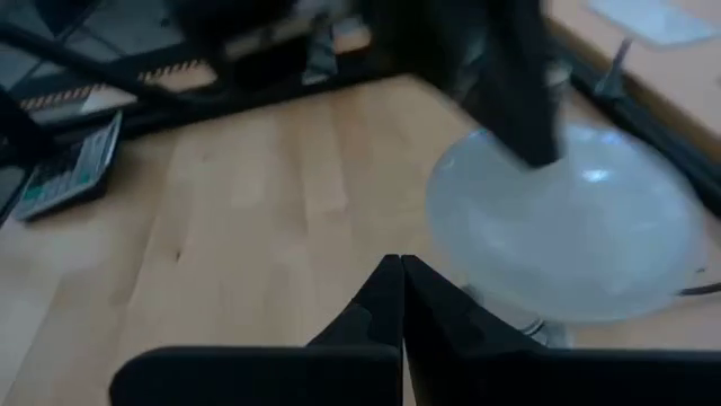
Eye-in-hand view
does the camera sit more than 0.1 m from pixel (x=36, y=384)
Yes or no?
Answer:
yes
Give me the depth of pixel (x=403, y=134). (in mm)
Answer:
around 432 mm
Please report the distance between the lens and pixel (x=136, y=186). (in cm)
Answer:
around 44.8 cm
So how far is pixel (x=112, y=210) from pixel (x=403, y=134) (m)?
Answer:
around 0.353 m
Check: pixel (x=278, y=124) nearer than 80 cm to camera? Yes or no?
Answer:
yes
